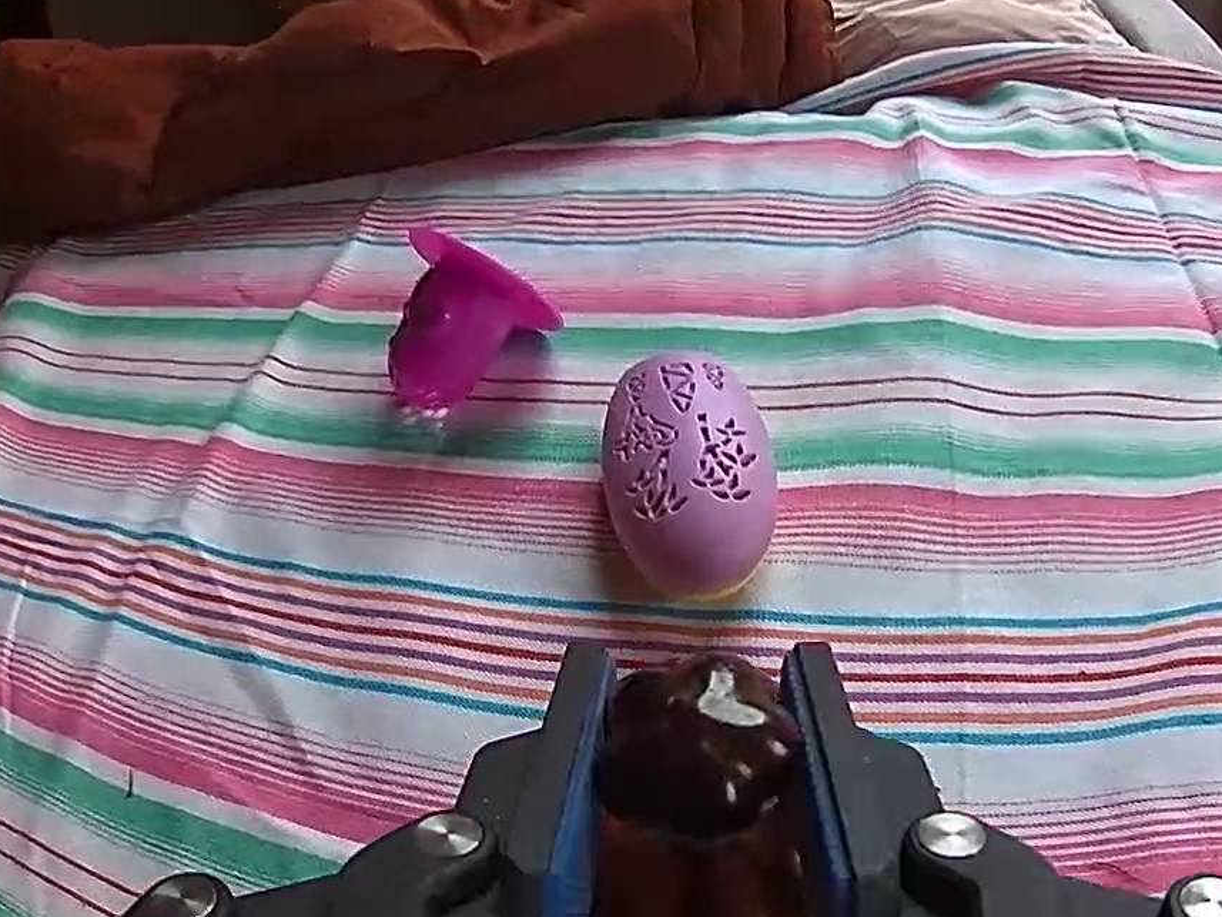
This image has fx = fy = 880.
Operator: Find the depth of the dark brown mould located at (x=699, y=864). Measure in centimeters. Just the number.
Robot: 10.0
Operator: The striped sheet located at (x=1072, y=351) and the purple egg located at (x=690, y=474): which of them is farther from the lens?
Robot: striped sheet
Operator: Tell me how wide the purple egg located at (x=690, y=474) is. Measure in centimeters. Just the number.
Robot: 4.3
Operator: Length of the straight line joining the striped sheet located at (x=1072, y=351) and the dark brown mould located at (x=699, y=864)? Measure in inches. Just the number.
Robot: 8.5
